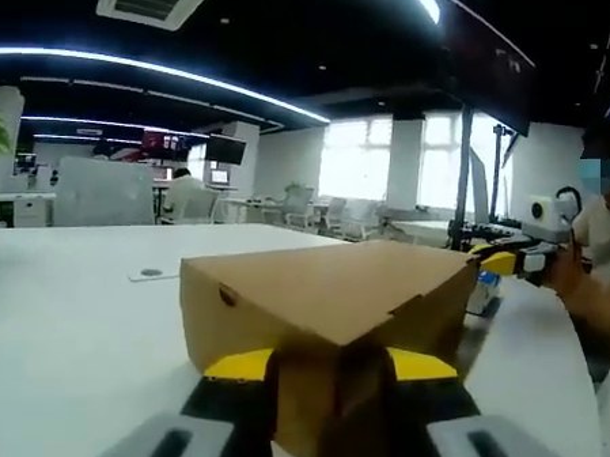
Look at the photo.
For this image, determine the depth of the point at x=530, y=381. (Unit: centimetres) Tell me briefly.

About 19 cm.

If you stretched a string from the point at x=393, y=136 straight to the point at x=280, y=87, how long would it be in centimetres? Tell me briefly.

~208 cm

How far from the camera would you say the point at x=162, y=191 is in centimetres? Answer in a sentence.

It's roughly 302 cm from the lens.

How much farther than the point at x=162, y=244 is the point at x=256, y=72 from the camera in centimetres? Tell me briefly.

289 cm more distance.

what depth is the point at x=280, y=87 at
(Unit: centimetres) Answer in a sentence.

The depth is 413 cm.

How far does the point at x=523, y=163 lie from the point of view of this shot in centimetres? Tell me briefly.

Maybe 307 cm.

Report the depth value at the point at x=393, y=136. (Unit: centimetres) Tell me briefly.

464 cm or so.

